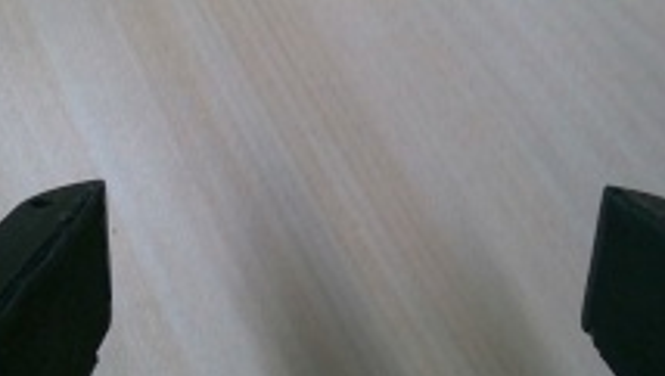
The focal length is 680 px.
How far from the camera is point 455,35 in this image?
0.479 feet

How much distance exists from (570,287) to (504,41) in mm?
52

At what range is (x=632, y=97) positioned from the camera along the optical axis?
0.139 meters

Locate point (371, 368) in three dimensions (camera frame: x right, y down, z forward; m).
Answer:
(0.007, 0.035, 0.134)

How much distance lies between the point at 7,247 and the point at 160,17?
9.3cm

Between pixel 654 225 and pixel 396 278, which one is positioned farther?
pixel 396 278

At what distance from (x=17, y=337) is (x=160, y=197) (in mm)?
81

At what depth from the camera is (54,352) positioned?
0.076 m

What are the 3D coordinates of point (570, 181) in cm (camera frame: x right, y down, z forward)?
(4.7, -0.1, 13.8)

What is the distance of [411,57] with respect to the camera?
5.76 inches

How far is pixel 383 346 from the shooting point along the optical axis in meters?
0.135

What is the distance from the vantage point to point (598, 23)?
14.3 centimetres

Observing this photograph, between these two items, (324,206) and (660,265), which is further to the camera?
(324,206)

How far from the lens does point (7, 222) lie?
0.263 ft

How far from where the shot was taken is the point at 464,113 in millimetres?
143

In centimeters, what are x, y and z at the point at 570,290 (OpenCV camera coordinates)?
(4.5, 2.0, 13.3)

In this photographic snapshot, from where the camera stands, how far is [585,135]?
0.456 ft

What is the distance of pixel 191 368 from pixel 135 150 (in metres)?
0.049

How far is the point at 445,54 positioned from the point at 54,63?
0.091m

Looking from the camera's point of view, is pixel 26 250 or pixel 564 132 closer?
pixel 26 250

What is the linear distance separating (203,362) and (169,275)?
2.0 centimetres
